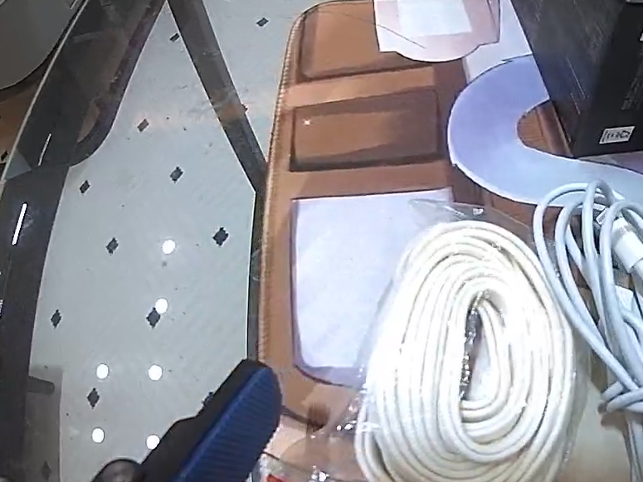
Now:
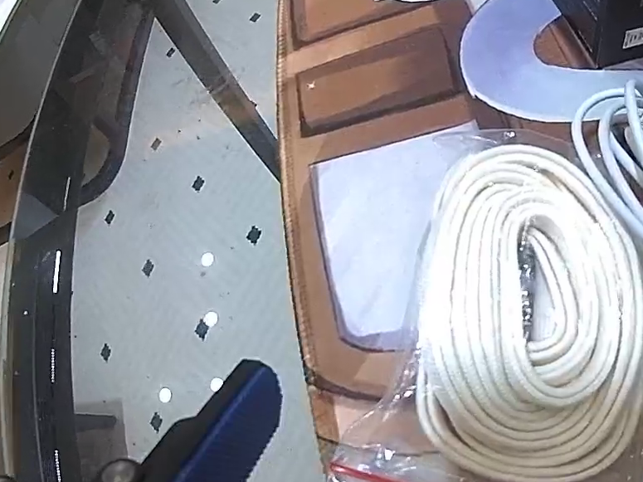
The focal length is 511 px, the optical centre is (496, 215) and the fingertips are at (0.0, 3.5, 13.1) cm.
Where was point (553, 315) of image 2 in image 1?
[488, 380]
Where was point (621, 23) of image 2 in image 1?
[601, 120]
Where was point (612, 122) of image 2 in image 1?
[572, 214]
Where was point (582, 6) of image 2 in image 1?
[569, 97]
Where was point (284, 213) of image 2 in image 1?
[258, 235]
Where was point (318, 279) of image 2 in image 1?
[282, 307]
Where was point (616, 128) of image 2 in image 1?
[574, 220]
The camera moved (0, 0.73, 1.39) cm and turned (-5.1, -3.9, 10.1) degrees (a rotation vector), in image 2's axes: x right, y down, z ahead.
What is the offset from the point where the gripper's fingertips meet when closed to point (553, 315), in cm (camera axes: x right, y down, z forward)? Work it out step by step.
In image 1: (488, 380)
Lens distortion: too large to triangulate
Depth ≈ 12.3 cm
Right of the camera = (x − centre x) × depth / focal length = (553 − 496) × 12.3 / 511 = 1.4 cm
Down from the camera = (y − centre y) × depth / focal length = (315 − 215) × 12.3 / 511 = 2.4 cm
From the fingertips = (right, down, depth) − fingertips = (1.4, 2.4, 12.3) − (0.0, 3.5, 13.1) = (1.4, -1.1, -0.8) cm
Between the fingers? maybe
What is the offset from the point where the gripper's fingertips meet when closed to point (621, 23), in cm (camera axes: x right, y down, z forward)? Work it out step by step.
In image 1: (601, 120)
Lens distortion: too large to triangulate
Depth ≈ 15.7 cm
Right of the camera ≈ 4.1 cm
Down from the camera ≈ -6.3 cm
From the fingertips = (right, down, depth) − fingertips = (4.1, -6.3, 15.7) − (0.0, 3.5, 13.1) = (4.1, -9.8, 2.6) cm
Between the fingers? no
